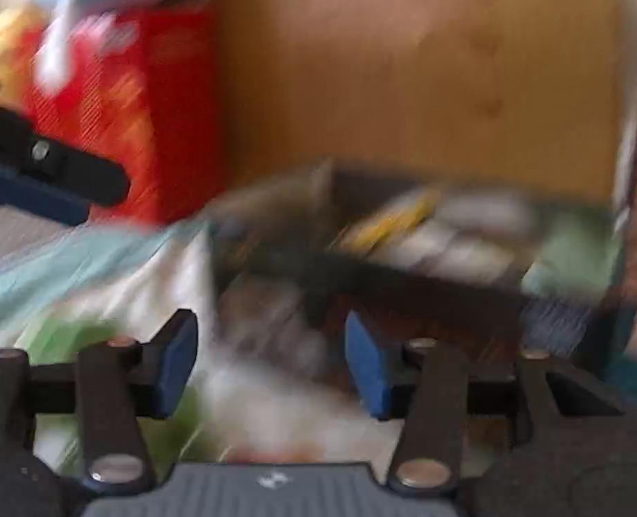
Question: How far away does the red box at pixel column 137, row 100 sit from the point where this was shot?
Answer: 413 millimeters

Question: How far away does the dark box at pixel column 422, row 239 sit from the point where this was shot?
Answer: 293 millimeters

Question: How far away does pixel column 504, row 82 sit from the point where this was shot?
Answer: 356 millimeters

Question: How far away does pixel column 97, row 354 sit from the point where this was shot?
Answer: 88 millimeters

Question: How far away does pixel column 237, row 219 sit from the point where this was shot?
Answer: 248 millimeters

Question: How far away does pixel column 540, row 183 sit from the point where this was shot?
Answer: 384 millimeters

